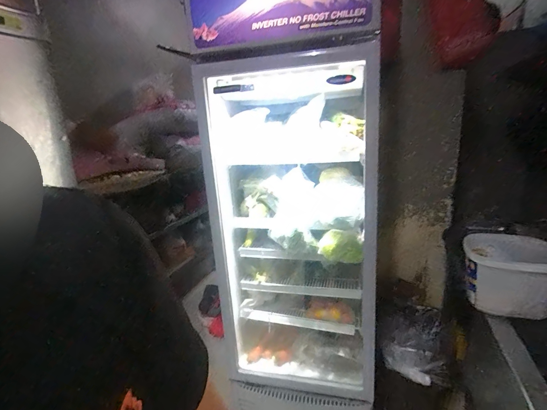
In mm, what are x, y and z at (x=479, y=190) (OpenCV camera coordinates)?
(610, -42, 917)

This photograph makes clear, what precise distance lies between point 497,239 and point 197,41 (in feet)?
3.575

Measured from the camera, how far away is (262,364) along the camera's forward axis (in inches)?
48.93

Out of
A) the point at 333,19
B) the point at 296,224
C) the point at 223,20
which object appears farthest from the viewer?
the point at 296,224

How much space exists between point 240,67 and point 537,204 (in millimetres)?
919

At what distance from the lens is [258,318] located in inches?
48.33

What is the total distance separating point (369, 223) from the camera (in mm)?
1100

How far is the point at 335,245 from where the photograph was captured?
104.7 cm

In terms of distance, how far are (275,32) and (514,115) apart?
23.83 inches

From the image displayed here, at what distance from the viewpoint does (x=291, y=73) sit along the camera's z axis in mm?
1001

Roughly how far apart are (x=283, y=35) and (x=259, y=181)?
474 millimetres

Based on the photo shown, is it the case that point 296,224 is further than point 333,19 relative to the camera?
Yes

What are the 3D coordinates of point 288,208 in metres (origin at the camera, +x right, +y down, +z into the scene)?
(0.054, 0.015, 1.108)

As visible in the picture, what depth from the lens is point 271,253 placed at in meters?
1.132

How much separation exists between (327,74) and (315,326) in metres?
0.892

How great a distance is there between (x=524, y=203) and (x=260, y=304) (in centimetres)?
93.0

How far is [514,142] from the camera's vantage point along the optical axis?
2.371ft

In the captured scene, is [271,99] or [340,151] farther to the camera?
[271,99]

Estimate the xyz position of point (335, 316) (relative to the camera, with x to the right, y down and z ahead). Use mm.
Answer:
(236, 425, 1174)

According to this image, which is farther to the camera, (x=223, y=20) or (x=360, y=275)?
(x=360, y=275)

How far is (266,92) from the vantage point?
112.0 cm

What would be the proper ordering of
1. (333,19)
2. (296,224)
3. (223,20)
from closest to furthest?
(333,19)
(223,20)
(296,224)

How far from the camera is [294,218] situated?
1.109 metres
